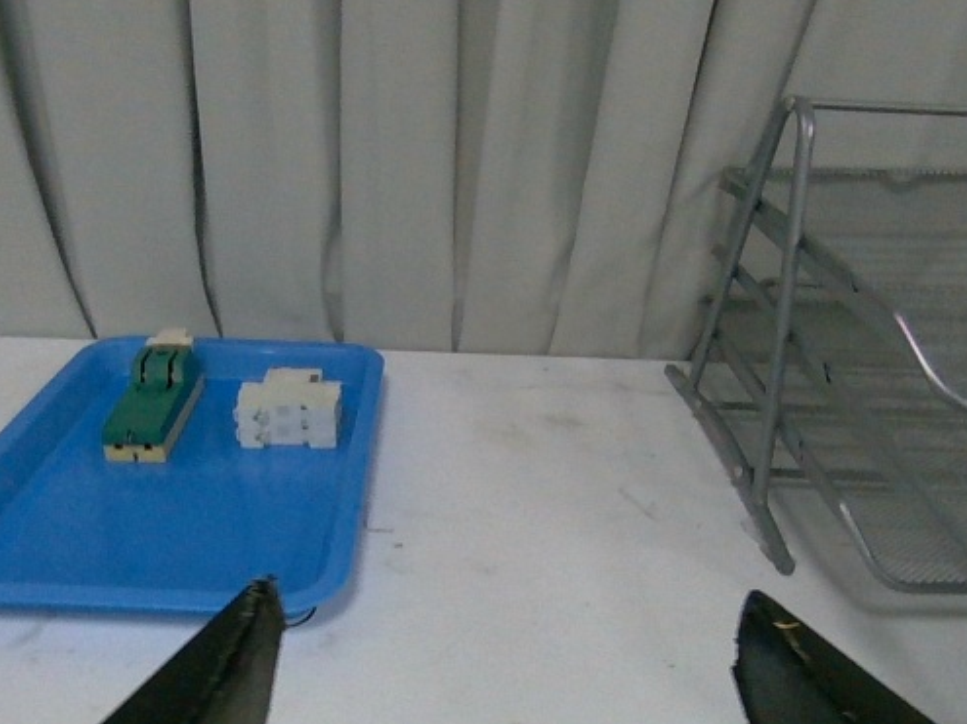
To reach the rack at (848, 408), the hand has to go right.
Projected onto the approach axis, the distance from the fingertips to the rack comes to 311 mm.
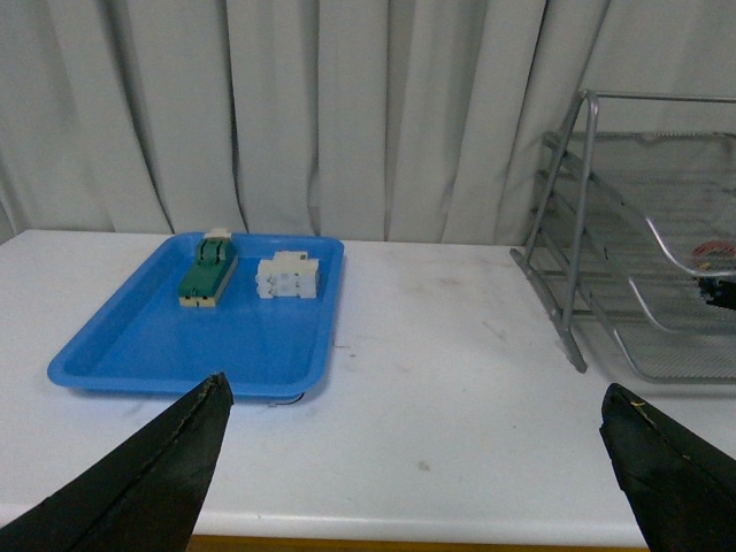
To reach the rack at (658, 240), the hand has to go right.
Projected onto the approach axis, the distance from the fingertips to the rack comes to 260 mm.
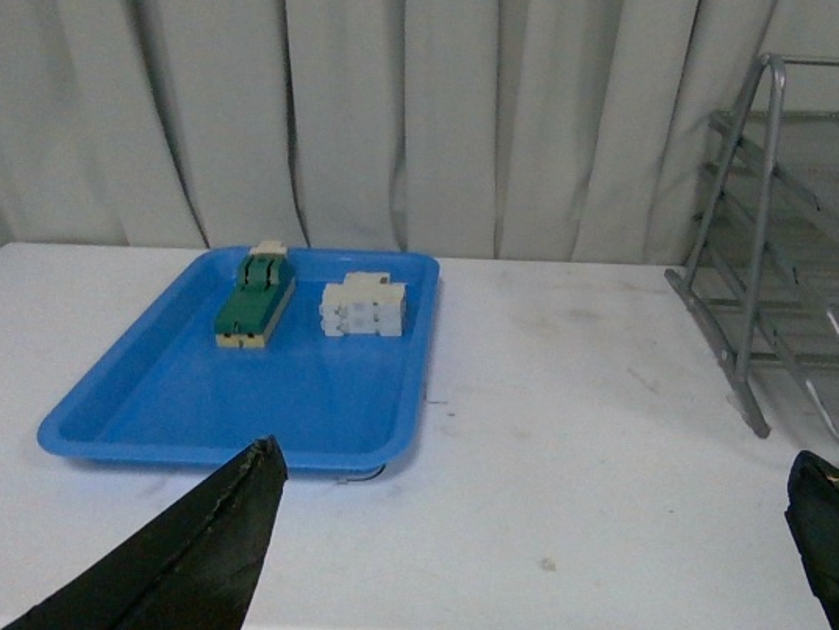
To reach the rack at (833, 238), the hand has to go right.
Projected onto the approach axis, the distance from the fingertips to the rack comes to 295 mm.
